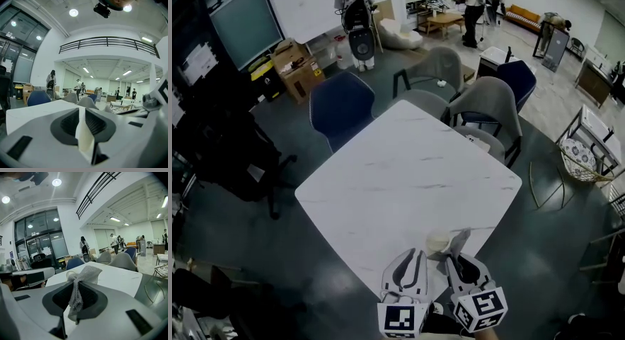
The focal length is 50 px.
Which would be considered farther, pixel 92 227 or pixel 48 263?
pixel 92 227

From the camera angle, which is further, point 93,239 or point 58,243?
point 93,239

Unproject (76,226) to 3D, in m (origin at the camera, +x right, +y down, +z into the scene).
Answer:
(-0.468, -2.019, 3.058)

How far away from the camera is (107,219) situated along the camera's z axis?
8.958 ft

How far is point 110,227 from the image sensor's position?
4491 mm

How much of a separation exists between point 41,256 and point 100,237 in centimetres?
422.7

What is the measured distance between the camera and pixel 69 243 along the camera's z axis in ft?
9.81

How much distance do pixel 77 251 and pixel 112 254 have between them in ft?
9.51

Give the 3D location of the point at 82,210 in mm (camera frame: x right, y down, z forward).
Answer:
(-11, -2775, 2459)

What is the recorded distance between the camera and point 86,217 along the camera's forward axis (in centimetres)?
222.6

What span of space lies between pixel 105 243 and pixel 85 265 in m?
4.33

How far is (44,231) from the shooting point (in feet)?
7.75

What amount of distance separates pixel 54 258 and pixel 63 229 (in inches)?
75.52

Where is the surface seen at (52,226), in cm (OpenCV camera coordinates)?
(-200.1, -199.4, 259.8)

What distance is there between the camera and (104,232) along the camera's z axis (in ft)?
14.03

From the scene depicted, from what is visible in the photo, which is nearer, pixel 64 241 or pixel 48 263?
pixel 48 263

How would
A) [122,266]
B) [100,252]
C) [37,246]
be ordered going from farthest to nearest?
1. [100,252]
2. [37,246]
3. [122,266]

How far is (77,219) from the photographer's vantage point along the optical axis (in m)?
3.04

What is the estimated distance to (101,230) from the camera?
4.13m

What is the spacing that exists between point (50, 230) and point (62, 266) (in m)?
2.40

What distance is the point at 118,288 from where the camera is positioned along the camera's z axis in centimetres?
24.2

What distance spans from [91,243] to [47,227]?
3192 mm

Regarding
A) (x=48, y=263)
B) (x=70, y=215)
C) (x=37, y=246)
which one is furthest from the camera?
(x=70, y=215)
